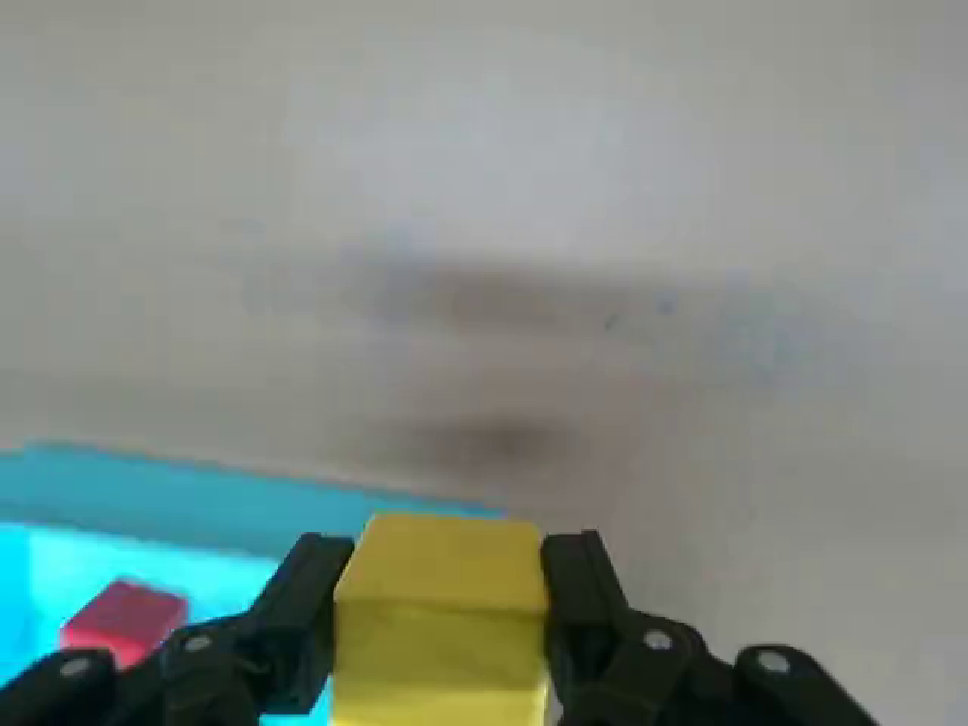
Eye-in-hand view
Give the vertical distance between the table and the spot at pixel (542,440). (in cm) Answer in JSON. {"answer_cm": 0.0}
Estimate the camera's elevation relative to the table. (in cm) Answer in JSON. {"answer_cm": 32.5}
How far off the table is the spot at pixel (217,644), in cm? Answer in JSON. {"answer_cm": 24.5}
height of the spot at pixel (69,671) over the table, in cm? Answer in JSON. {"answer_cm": 25.3}
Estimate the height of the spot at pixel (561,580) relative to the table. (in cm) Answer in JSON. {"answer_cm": 22.1}
